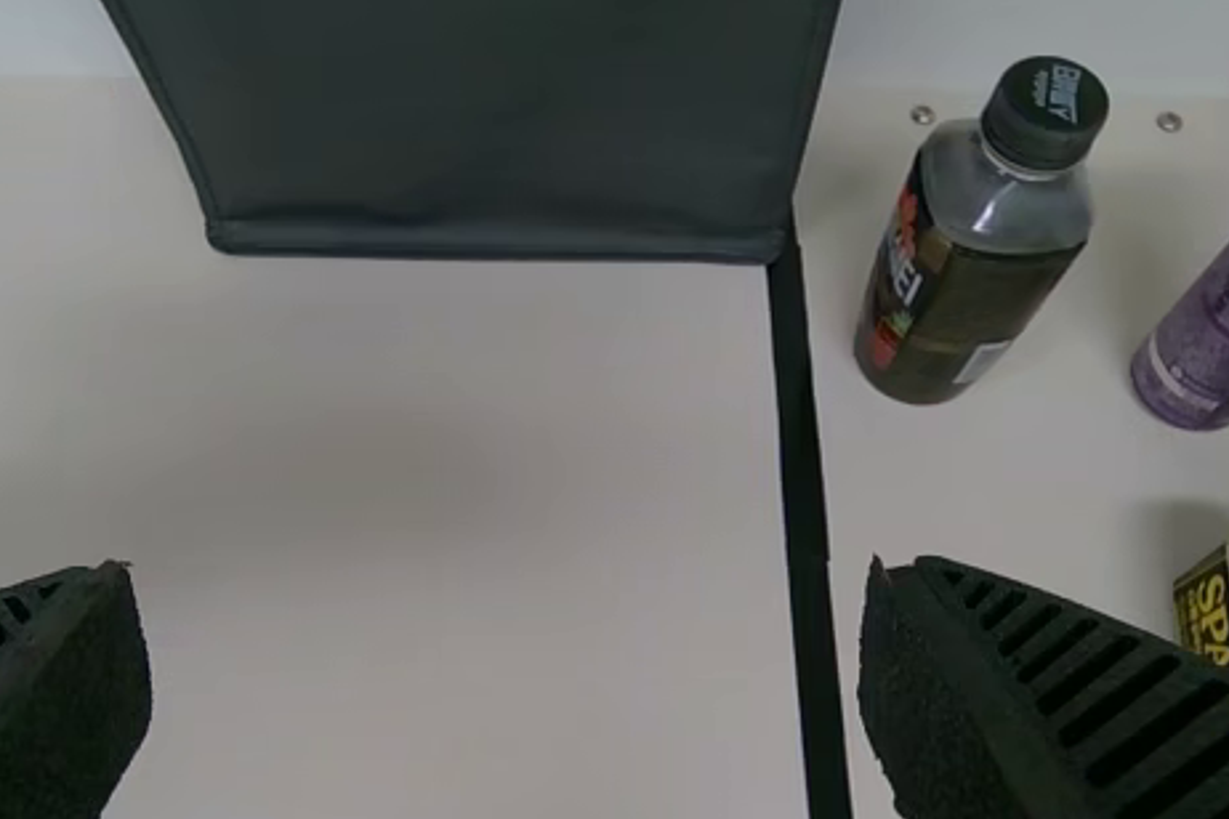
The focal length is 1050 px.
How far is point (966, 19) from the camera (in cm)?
56.1
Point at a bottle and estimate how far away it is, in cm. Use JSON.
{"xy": [988, 230], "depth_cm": 39.8}
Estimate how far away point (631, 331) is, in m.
0.526
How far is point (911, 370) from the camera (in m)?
0.483
